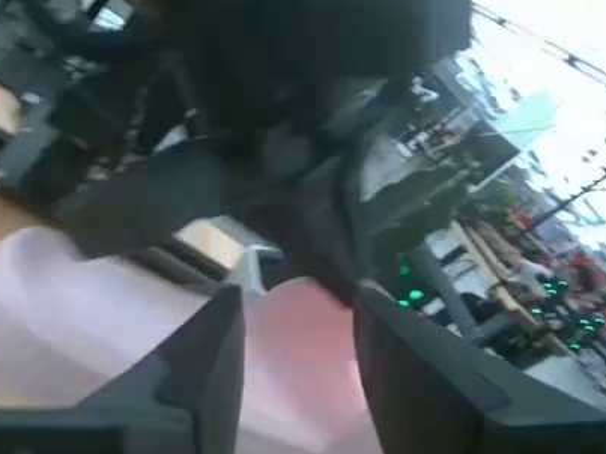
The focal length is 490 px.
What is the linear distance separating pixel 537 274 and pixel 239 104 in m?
3.907

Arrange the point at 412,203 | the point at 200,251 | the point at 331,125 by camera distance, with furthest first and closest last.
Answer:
the point at 200,251
the point at 412,203
the point at 331,125

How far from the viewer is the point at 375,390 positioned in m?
0.092

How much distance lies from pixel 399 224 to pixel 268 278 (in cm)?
15.4

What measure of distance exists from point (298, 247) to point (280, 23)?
87 millimetres

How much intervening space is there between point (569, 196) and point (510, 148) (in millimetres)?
605

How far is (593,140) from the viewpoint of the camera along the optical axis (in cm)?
405.3

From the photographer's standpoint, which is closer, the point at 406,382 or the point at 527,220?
the point at 406,382

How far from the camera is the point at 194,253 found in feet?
2.237

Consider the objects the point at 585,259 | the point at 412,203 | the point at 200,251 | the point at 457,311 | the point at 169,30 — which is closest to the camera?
the point at 169,30

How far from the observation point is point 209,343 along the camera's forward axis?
0.244 feet

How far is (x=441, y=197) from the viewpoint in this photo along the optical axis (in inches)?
19.26

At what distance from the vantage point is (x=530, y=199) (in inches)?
162.11

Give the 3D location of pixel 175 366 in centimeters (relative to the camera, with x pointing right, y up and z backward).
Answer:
(-1.8, -2.0, -6.7)

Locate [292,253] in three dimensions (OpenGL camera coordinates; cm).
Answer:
(-0.5, -1.1, -20.8)

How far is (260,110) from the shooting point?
17.4 centimetres

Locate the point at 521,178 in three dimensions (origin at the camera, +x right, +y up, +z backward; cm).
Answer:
(174.8, 39.5, -419.5)

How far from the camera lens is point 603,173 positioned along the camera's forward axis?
13.005 feet

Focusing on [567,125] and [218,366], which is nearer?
[218,366]

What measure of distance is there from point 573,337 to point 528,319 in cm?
46.5

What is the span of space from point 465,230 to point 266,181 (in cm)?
380.6

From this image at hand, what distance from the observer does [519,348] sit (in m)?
3.576

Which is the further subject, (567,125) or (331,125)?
(567,125)
